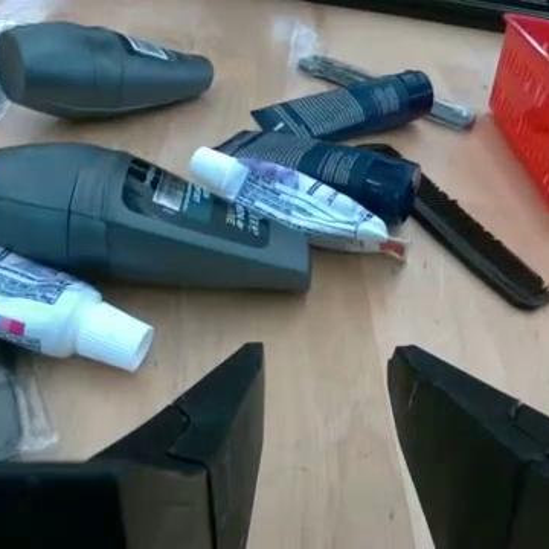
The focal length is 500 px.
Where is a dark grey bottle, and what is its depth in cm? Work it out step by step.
Position in the image: (80, 70)
Edge pixels: (95, 118), (109, 29)
Apparent size = √((109 − 95)² + (118 − 29)²) = 90 px
True size ≈ 4.4 cm
Distance = focal length × true size ÷ apparent size = 500 × 4.4 ÷ 90 = 24.4 cm
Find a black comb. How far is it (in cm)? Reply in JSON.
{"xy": [490, 260], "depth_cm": 21.6}
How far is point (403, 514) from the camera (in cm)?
13.6
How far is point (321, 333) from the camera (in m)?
0.179
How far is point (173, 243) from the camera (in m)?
0.157
